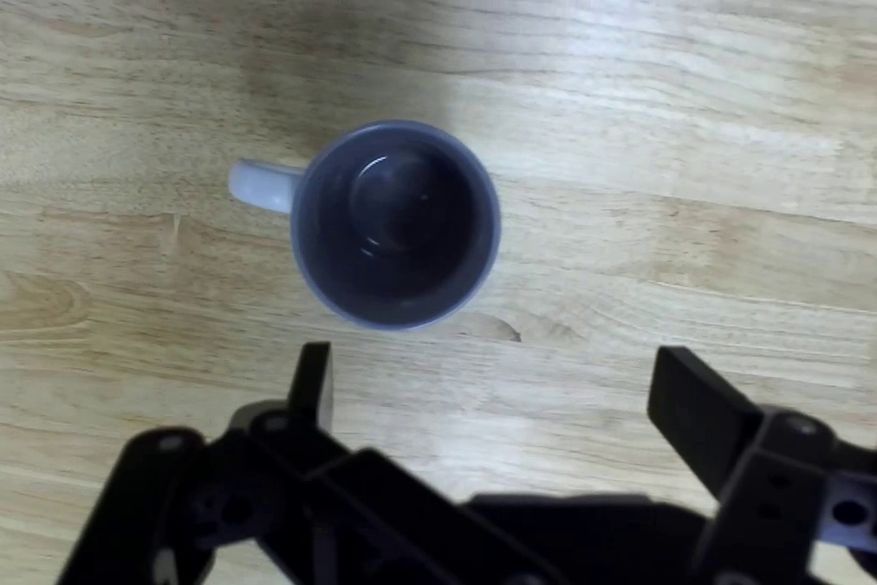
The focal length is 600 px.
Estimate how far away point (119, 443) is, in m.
0.410
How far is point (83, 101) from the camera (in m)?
0.353
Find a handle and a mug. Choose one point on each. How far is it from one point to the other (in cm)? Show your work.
Handle: pixel (262, 181), depth: about 25.8 cm
Mug: pixel (389, 201), depth: about 35.8 cm
Gap across the image: about 5.6 cm
Depth gap = 35.8 - 25.8 = 10.0 cm
Distance = sqrt(gap across the image^2 + depth gap^2) = sqrt(5.6^2 + 10.0^2) = 11.5 cm
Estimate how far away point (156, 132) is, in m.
0.356
